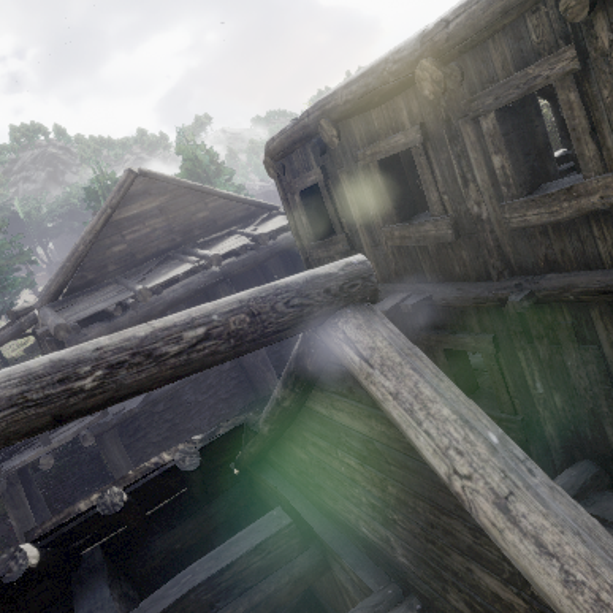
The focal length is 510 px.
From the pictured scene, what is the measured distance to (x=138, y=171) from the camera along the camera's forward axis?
17.2m

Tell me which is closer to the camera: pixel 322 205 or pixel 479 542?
pixel 479 542

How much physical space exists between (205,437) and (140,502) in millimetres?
1515

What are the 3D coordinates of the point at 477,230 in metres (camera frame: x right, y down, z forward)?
(1.98, -0.89, 5.62)

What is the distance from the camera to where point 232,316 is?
3.65 metres

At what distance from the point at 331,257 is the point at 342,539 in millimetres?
4620

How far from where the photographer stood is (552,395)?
227 inches

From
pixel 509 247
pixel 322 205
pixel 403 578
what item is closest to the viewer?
pixel 403 578

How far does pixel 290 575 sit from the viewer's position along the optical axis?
6082 millimetres

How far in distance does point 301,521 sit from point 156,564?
272 centimetres

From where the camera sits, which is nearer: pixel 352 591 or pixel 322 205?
pixel 352 591

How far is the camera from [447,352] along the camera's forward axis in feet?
23.5

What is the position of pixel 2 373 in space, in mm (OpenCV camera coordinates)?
(-1835, 383, 3317)

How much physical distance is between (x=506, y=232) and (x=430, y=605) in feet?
11.8

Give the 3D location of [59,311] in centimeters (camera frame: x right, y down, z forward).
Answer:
(-710, 5, 1548)

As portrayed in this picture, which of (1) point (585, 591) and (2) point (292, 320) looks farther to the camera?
(2) point (292, 320)

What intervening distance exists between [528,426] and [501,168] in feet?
11.1

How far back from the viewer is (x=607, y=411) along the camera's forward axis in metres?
5.12

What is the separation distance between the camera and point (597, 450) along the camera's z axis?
5.49 m

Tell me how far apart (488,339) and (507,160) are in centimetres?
232

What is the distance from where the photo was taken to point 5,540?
640 inches

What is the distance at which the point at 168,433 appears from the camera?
16992 mm

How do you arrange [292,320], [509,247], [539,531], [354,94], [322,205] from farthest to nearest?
[322,205] → [354,94] → [509,247] → [292,320] → [539,531]
